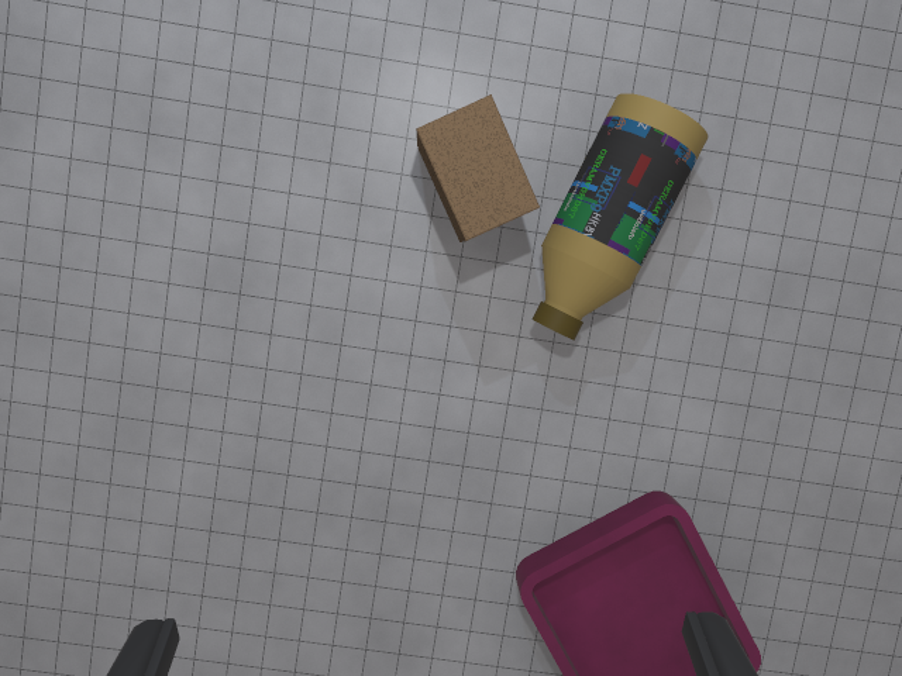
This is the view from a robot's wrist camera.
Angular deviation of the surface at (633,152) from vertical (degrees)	69
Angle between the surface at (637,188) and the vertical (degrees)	89
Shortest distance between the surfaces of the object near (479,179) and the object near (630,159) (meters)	0.017
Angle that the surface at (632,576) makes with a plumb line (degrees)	90
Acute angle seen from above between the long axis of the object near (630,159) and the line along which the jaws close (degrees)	64
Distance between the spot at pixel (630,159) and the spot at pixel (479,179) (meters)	0.094
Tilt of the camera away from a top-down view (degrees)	7
